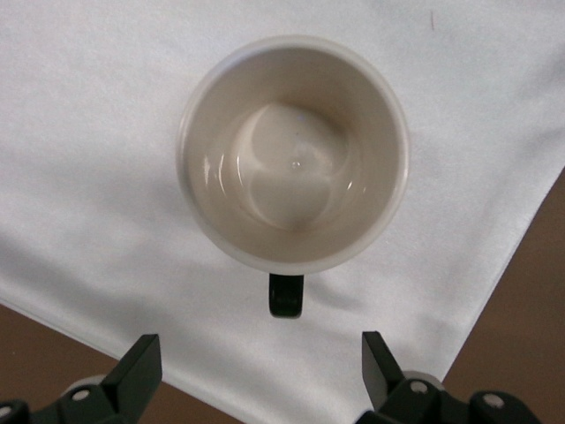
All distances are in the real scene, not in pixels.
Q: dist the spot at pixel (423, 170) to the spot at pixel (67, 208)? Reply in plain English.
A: The spot at pixel (67, 208) lies at a distance from the spot at pixel (423, 170) of about 9.2in.
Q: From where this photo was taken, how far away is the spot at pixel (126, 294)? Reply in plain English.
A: Seen from the camera, the spot at pixel (126, 294) lies at a depth of 9.0in.
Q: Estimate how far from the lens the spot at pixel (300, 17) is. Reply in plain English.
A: The spot at pixel (300, 17) is at a depth of 8.2in.
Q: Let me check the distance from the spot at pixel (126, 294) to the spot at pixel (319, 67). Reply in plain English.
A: A string stretched from the spot at pixel (126, 294) to the spot at pixel (319, 67) would measure 7.4in.
